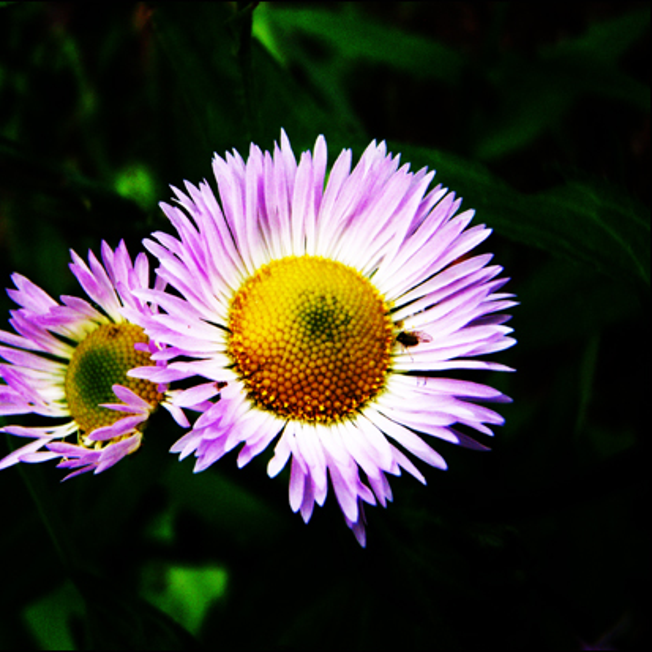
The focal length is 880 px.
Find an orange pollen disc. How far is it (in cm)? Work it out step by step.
Pixel: (310, 338)
Edge pixels: (256, 272), (363, 404)
Apparent size = sqrt((363 - 256)**2 + (404 - 272)**2) = 170 px
Physical size ~ 1.3 cm
Depth = focal length * physical size / apparent size = 880 * 1.3 / 170 = 6.7 cm
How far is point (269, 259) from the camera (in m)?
0.072
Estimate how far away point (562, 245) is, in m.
0.073
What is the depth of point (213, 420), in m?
0.058
